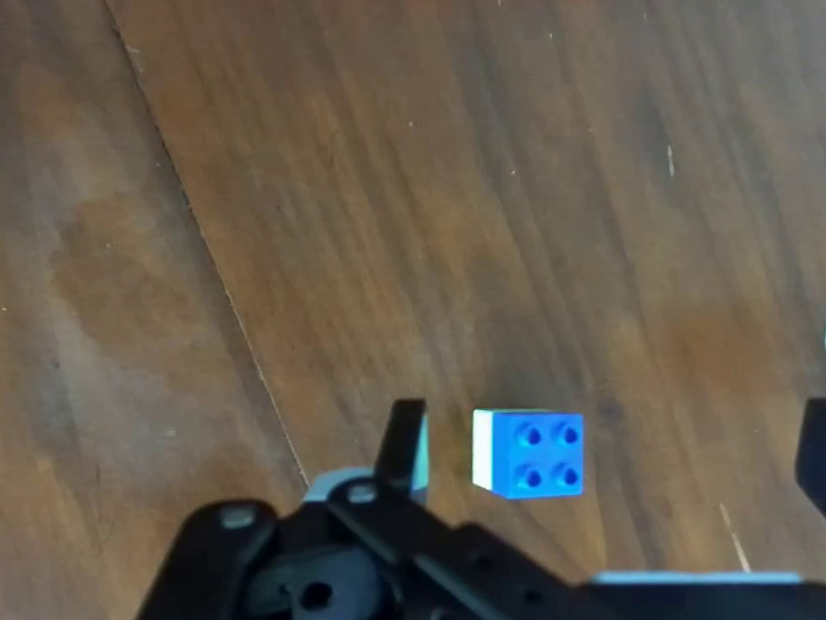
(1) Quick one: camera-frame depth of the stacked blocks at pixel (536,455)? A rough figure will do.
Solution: 26 cm
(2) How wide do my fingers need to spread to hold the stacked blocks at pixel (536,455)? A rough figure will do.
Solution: 3 cm
